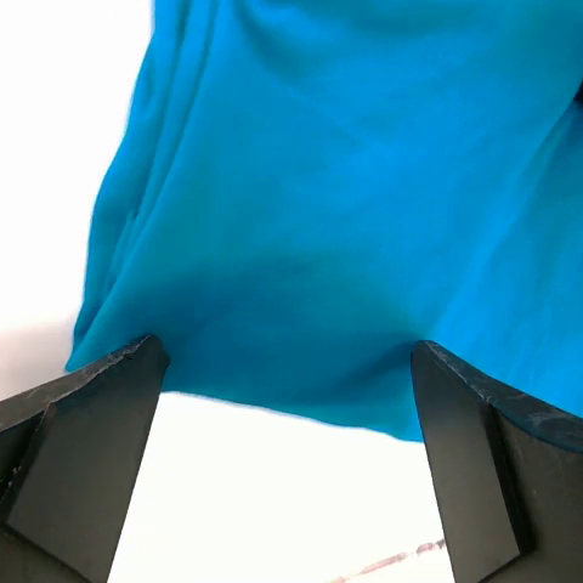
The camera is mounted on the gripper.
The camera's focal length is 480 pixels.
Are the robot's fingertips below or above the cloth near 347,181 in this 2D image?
below
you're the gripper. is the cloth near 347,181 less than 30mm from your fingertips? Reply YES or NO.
NO
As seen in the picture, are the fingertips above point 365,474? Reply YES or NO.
YES
